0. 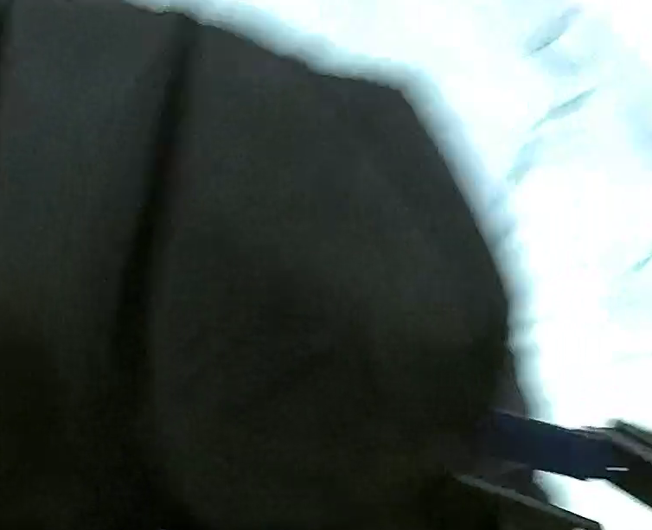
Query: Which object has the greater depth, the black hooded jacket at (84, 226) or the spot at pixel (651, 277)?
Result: The spot at pixel (651, 277).
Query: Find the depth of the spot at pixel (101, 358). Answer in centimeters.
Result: 13.0 centimetres.
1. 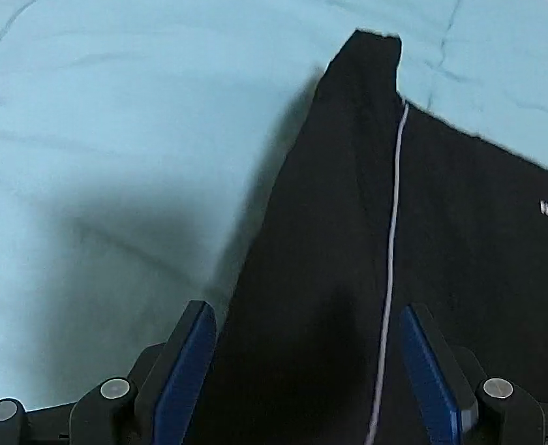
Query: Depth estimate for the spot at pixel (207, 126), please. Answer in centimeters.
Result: 24.2 centimetres.
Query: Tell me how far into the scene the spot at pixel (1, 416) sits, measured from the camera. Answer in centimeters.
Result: 6.3 centimetres.
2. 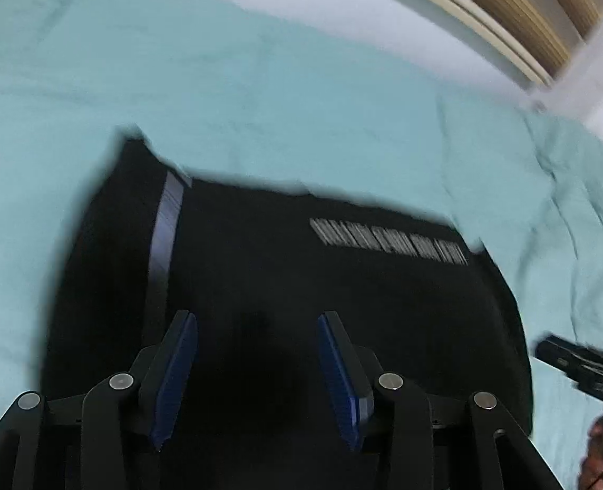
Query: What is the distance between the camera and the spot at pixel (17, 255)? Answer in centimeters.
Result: 18.4 centimetres.
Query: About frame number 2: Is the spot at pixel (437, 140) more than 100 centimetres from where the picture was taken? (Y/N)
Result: N.
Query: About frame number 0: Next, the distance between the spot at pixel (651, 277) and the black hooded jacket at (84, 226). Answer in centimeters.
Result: 68.5 centimetres.
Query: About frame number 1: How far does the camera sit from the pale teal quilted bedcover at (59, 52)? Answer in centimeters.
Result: 23.0 centimetres.
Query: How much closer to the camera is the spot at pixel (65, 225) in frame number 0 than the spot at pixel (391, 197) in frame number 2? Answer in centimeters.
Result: 30.7 centimetres.
